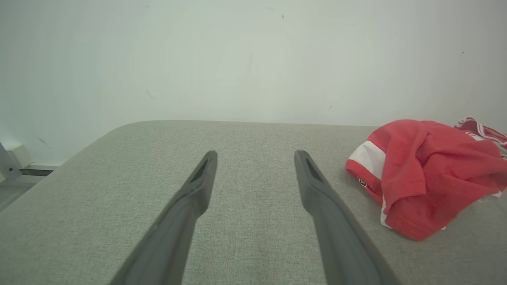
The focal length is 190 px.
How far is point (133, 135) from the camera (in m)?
0.40
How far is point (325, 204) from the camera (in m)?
0.08
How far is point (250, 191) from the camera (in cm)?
25.5
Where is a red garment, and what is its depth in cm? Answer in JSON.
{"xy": [426, 170], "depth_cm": 19.1}
